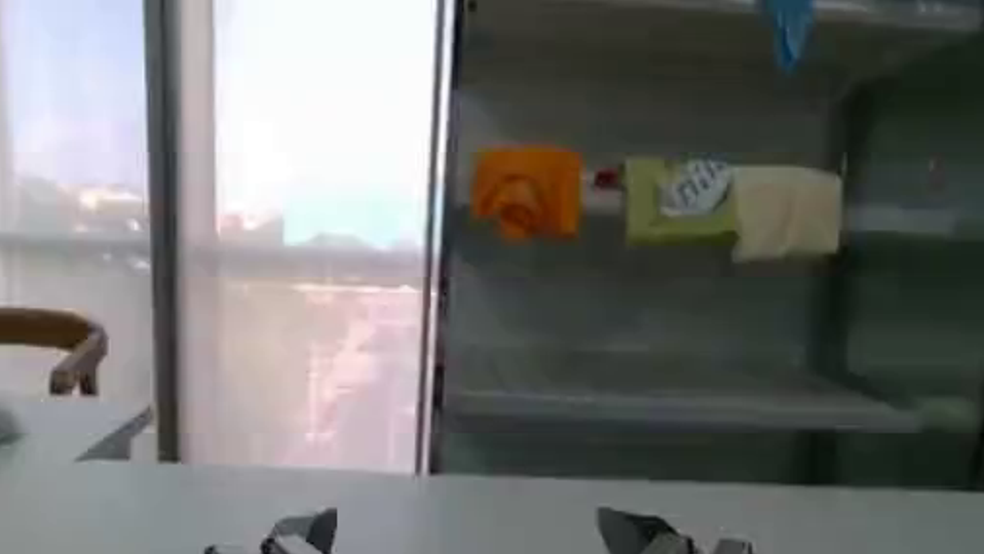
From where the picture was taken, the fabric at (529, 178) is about 107.3 centimetres away.
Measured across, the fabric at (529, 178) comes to 18.1 centimetres.
